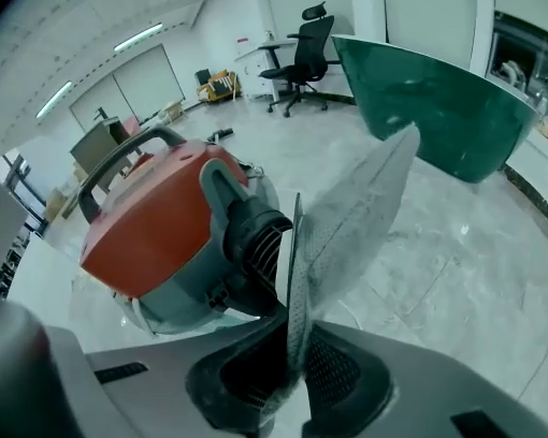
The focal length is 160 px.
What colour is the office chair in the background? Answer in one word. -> Black
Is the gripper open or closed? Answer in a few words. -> Closed on a thin sheet
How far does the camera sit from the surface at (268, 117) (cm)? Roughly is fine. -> 163 cm
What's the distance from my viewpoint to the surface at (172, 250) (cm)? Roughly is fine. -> 12 cm
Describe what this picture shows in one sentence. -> A gripper holds a thin, pale, textured sheet in front of an orange-red and grey machine with a black handle, in a room with a shiny tiled floor, a curved green piece of furniture and an office chair.
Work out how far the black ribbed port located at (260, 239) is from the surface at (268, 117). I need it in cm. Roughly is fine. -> 188 cm
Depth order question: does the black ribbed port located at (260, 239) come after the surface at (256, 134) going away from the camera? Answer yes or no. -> no
